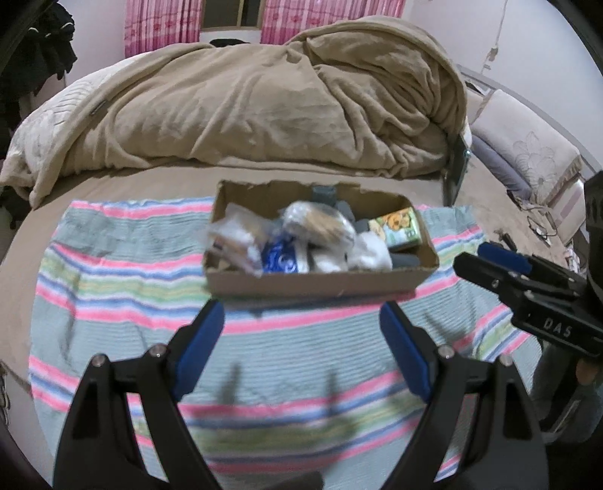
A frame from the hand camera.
In this image, is the spot at 219,386 over 11 cm away from the camera?
A: No B: Yes
B
Looking at this photo, is the spot at 360,377 farther from the camera than the spot at 319,301?
A: No B: Yes
A
I'd like the distance from the camera to the spot at 329,332.
A: 23 cm B: 12 cm
A
What's the distance to the spot at 326,337 from the camera position?
A: 11 cm B: 99 cm C: 23 cm D: 47 cm
C
How far is the spot at 287,431 from me, looking through this camera?
A: 33 cm B: 18 cm
B
The spot at 284,436 — depth?
A: 7 cm B: 11 cm C: 17 cm D: 28 cm
C
Distance between the spot at 360,377 and the spot at 319,301 please
A: 10 cm B: 16 cm
A
